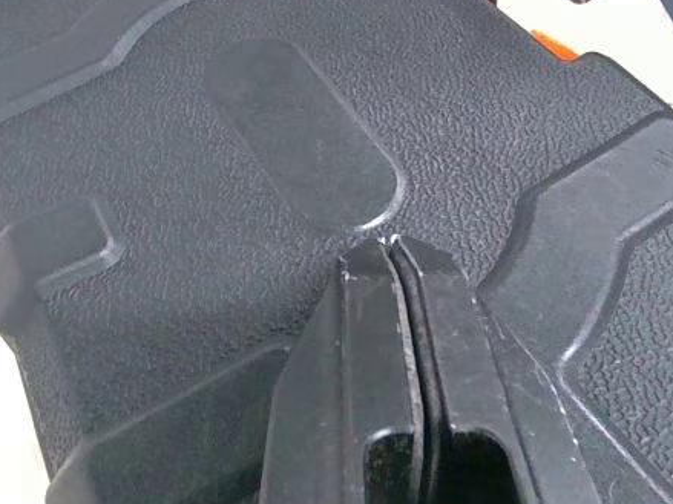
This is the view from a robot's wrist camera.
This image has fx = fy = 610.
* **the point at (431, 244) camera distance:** 101 mm
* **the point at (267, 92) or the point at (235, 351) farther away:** the point at (267, 92)
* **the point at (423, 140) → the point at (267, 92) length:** 37 mm
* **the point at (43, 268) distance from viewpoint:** 117 mm
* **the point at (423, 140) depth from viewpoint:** 124 mm
